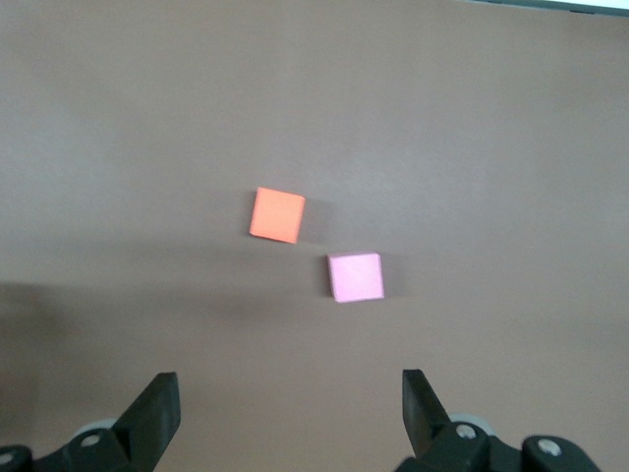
3D distance between the orange block seen at (x=276, y=214) and the point at (x=22, y=177) - 15 in.
3D distance between the point at (x=30, y=34) and the point at (x=246, y=326) - 20 in.
3D distance between the point at (x=473, y=104) and the point at (x=532, y=444) - 21 in.
3D distance between the point at (x=263, y=115) and the point at (x=135, y=35) - 8 in.
farther from viewpoint the point at (x=30, y=34) vs the point at (x=532, y=444) - The point at (x=30, y=34).
measured depth of the point at (x=22, y=177) - 21 in.
the orange block seen at (x=276, y=214) distance from lens - 19 in.
